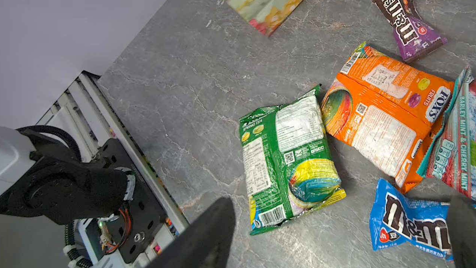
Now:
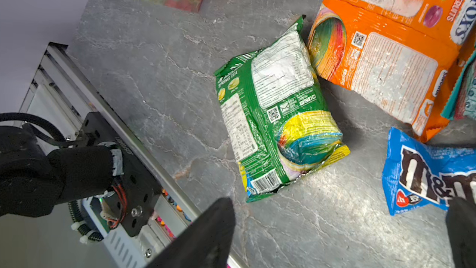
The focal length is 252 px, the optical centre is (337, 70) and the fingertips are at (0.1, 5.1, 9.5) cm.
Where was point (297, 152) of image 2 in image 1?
[304, 191]
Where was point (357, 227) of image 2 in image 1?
[344, 264]
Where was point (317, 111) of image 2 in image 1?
[324, 159]
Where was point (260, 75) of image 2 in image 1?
[282, 125]
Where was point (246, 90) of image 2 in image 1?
[269, 135]
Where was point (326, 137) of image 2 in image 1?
[328, 182]
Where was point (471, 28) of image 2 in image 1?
[440, 112]
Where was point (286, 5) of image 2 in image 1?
[306, 74]
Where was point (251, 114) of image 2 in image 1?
[270, 155]
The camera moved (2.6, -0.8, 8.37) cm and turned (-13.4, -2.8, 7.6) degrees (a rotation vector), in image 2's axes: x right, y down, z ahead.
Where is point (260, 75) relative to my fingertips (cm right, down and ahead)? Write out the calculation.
In image 1: (282, 125)
Lens distortion: small
With the camera's turn undone = (282, 125) rotated by (13.4, 2.8, -7.6) degrees = (300, 71)
Disparity in x = 300 − 260 = 40 px
Pixels from centre = 300 − 337 = -37 px
Depth = (focal length × move right − pixels from centre × move ahead) ÷ disparity = (252 × 2.6 − (-37) × 8.37) ÷ 40 = (655.2 − (-309.69)) ÷ 40 = 964.89 ÷ 40 = 24.1 cm
Right of the camera = (x − centre x) × depth ÷ focal length = (260 − 337) × 24.1 ÷ 252 = -7.4 cm
Down from the camera = (y − centre y) × depth ÷ focal length = (75 − 70) × 24.1 ÷ 252 = 0.5 cm
From the fingertips = (right, down, depth) − fingertips = (-7.4, 0.5, 24.1) − (0.1, 5.1, 9.5) = (-7.5, -4.6, 14.6) cm
If I closed now, would that point be between the fingertips? no
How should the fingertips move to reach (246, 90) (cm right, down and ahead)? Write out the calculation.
In image 1: (269, 135)
Lens distortion: small
With the camera's turn undone = (269, 135) rotated by (13.4, 2.8, -7.6) degrees = (289, 82)
Disparity in x = 289 − 246 = 43 px
Pixels from centre = 289 − 337 = -48 px
Depth = (focal length × move right − pixels from centre × move ahead) ÷ disparity = (252 × 2.6 − (-48) × 8.37) ÷ 43 = (655.2 − (-401.76)) ÷ 43 = 1056.96 ÷ 43 = 24.6 cm
Right of the camera ≈ -8.9 cm
Down from the camera ≈ 1.8 cm
From the fingertips = (right, down, depth) − fingertips = (-8.9, 1.8, 24.6) − (0.1, 5.1, 9.5) = (-9.0, -3.3, 15.1) cm
If I closed now, would that point be between the fingertips? no
